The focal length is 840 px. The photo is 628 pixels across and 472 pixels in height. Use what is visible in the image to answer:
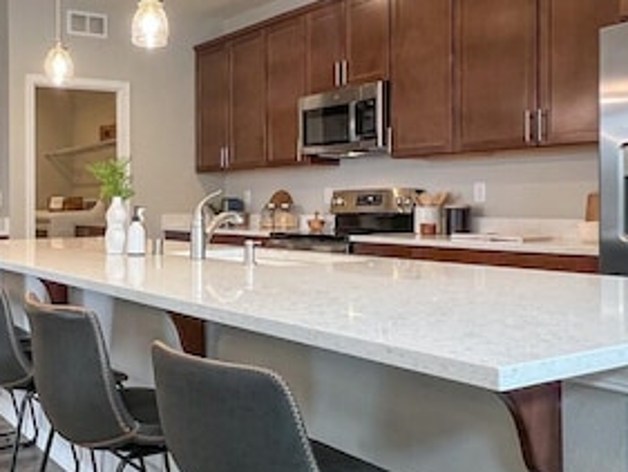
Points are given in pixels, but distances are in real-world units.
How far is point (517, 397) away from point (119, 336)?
2.09m

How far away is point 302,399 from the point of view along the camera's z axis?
197cm

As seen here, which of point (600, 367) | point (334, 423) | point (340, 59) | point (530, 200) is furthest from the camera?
point (340, 59)

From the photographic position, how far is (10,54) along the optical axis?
244 inches

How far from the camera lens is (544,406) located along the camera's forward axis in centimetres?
122

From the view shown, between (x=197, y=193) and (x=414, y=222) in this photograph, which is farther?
(x=197, y=193)

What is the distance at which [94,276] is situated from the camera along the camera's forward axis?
227 centimetres

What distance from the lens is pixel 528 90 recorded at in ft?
13.5

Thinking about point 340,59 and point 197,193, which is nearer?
point 340,59

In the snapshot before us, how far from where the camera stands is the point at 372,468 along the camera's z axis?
149 centimetres

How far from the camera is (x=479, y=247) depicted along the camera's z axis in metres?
4.03

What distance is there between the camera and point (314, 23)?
5.61 meters

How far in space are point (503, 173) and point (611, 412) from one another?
11.6 ft

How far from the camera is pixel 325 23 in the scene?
5504 millimetres

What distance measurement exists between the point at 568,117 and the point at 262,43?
280 cm

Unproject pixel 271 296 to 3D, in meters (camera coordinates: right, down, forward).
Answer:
(-0.09, 0.13, 1.72)

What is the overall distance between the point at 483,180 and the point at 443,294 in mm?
3140

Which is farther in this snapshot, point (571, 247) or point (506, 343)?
point (571, 247)

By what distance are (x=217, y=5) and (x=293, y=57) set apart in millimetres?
1155

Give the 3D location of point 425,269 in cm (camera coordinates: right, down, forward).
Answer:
(32, 10, 244)

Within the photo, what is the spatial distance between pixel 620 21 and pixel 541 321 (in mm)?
2436

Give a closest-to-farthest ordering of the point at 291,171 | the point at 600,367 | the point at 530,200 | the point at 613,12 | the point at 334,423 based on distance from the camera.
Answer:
the point at 600,367, the point at 334,423, the point at 613,12, the point at 530,200, the point at 291,171

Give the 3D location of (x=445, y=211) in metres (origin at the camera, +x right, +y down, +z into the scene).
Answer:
(0.76, -0.13, 4.84)
